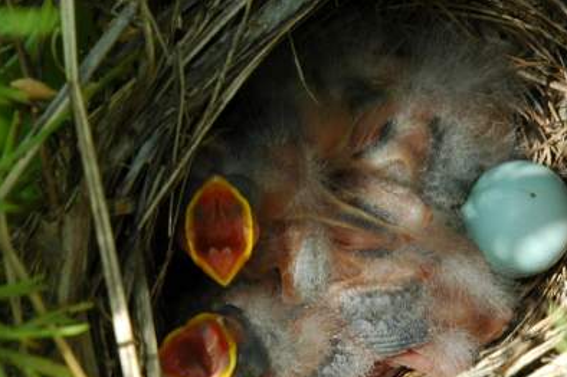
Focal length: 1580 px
The camera is separated from the pale blue egg at [520, 217] by 254 mm.
